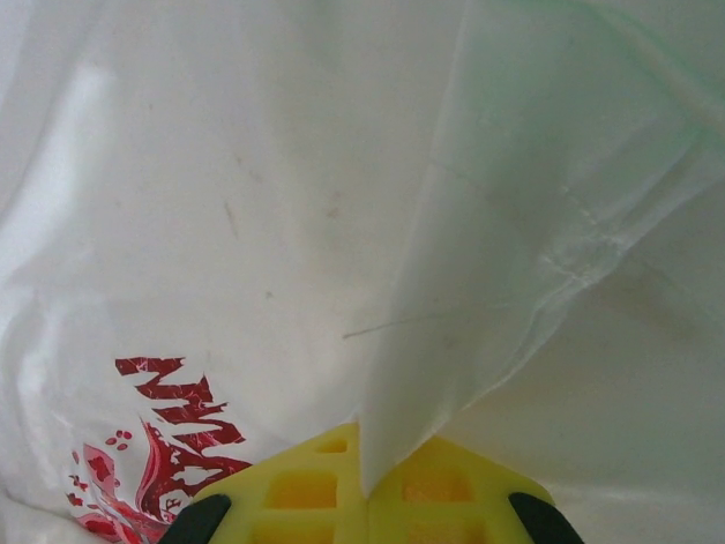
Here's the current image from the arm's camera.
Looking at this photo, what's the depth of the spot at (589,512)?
Roughly 0.109 metres.
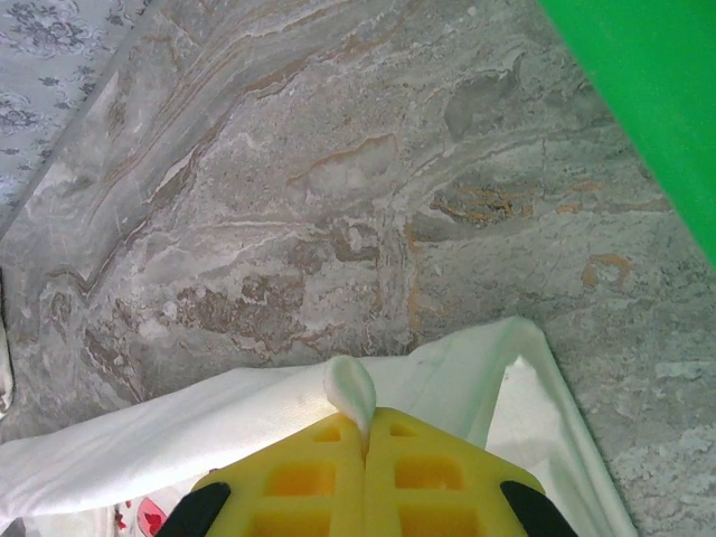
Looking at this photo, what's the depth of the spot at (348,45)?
Roughly 0.202 metres.
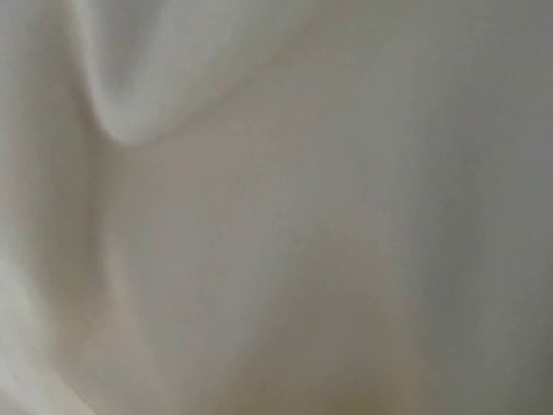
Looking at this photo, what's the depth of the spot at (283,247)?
Roughly 0.085 metres.
